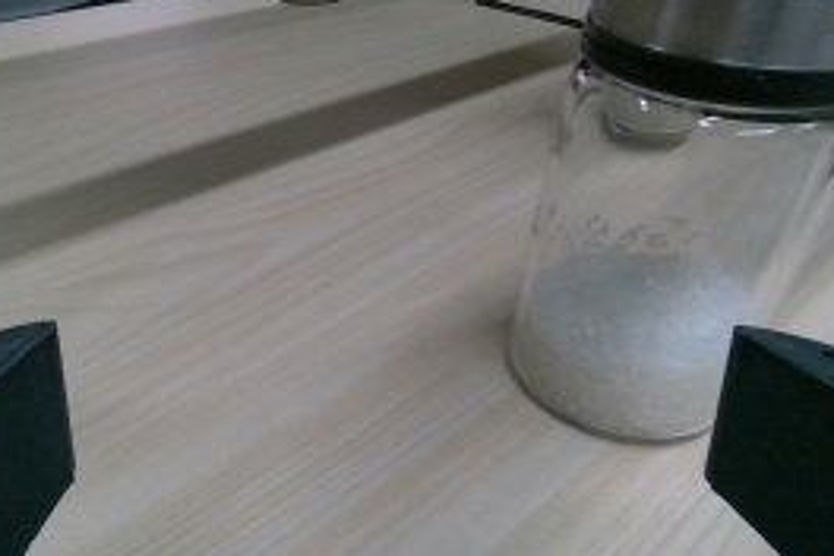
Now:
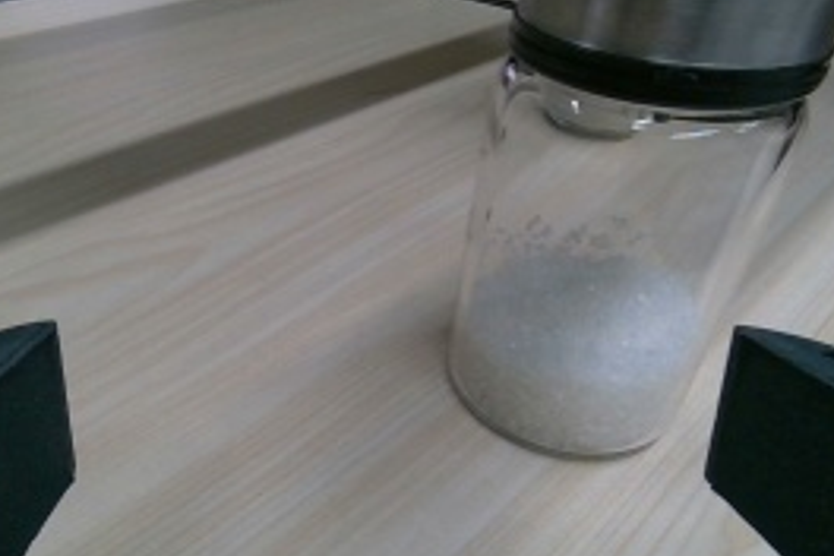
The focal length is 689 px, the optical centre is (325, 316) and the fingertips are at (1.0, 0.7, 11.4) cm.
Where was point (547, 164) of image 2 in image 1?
[609, 165]
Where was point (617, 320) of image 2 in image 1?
[676, 311]
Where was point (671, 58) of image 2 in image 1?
[740, 61]
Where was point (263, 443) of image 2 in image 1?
[335, 421]
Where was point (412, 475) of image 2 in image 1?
[476, 453]
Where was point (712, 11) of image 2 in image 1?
[779, 17]
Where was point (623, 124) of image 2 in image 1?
[687, 125]
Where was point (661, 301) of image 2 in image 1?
[718, 295]
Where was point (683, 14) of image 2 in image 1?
[752, 20]
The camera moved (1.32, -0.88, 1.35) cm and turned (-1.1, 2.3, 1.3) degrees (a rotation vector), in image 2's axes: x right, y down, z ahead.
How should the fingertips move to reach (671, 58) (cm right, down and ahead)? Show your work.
In image 1: (740, 61)
Lens distortion: small
Without the rotation = (740, 61) rotated by (1.1, -2.3, -1.3) degrees = (700, 43)
Disparity in x = 700 - 671 = 29 px
Pixels from centre = 700 - 325 = 375 px
Depth = (focal length × move right - pixels from centre × move ahead) / disparity = (689 × 1.32 - 375 × 1.35) / 29 = (909.48 - 506.25) / 29 = 403.23 / 29 = 13.9 cm
Right of the camera = (x - centre x) × depth / focal length = (671 - 325) × 13.9 / 689 = 7.0 cm
Down from the camera = (y - centre y) × depth / focal length = (58 - 316) × 13.9 / 689 = -5.2 cm
Offset = (right, down, depth) - fingertips = (7.0, -5.2, 13.9) - (1.0, 0.7, 11.4) = (6.0, -5.9, 2.5) cm
Is that point where the fingertips would close? no
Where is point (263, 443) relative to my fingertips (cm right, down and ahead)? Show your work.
In image 1: (335, 421)
Lens distortion: small
Without the rotation = (335, 421) rotated by (1.1, -2.3, -1.3) degrees = (310, 408)
Disparity in x = 310 - 263 = 47 px
Pixels from centre = 310 - 325 = -15 px
Depth = (focal length × move right - pixels from centre × move ahead) / disparity = (689 × 1.32 - (-15) × 1.35) / 47 = (909.48 - (-20.25)) / 47 = 929.73 / 47 = 19.8 cm
Right of the camera = (x - centre x) × depth / focal length = (263 - 325) × 19.8 / 689 = -1.8 cm
Down from the camera = (y - centre y) × depth / focal length = (443 - 316) × 19.8 / 689 = 3.6 cm
Offset = (right, down, depth) - fingertips = (-1.8, 3.6, 19.8) - (1.0, 0.7, 11.4) = (-2.8, 2.9, 8.4) cm
Is that point where the fingertips would close? no
